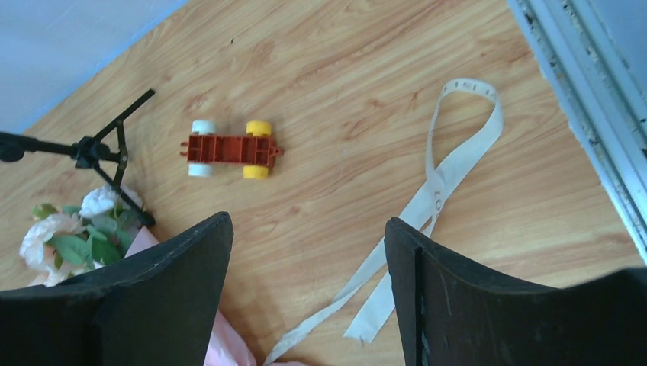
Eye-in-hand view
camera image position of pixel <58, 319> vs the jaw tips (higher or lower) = lower
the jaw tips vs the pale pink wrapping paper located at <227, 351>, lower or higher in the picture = higher
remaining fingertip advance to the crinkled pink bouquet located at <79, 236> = 4.9 inches
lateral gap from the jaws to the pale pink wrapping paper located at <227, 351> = left: 3.4 inches
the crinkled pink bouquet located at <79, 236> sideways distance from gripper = left: 11.7 inches
